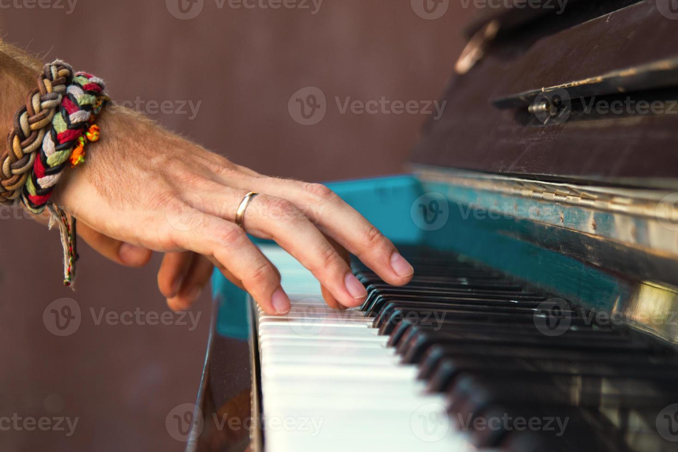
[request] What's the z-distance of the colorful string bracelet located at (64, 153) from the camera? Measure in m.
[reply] 0.490 m
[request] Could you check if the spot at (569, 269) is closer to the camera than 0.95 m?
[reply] Yes
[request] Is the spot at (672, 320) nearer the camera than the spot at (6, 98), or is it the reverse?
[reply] The spot at (672, 320)
